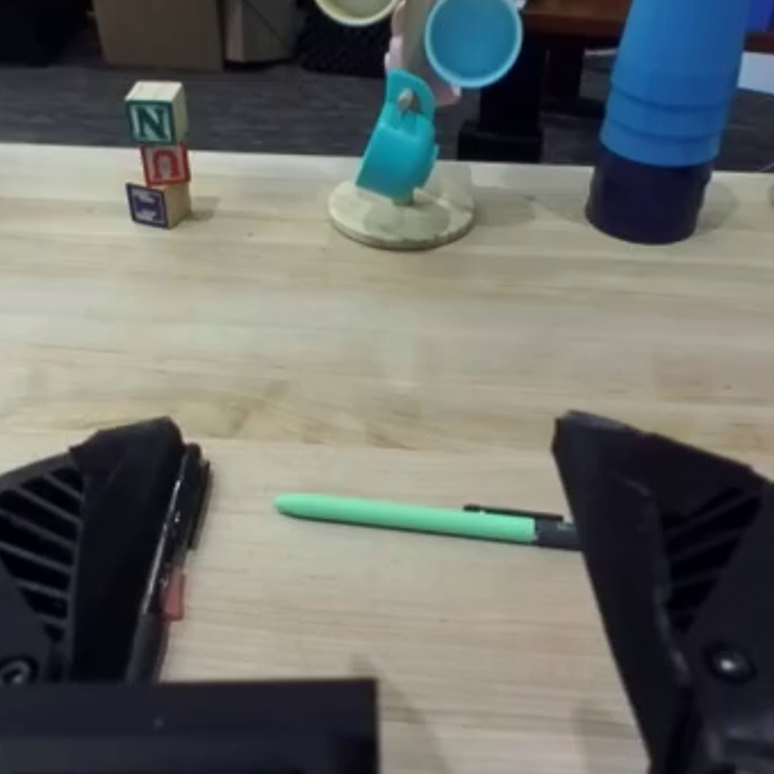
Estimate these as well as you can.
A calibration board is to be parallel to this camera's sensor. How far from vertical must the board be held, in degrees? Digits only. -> 41
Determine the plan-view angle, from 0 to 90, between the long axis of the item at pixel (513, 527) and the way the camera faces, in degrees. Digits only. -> 85
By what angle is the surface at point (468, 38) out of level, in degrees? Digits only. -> 84
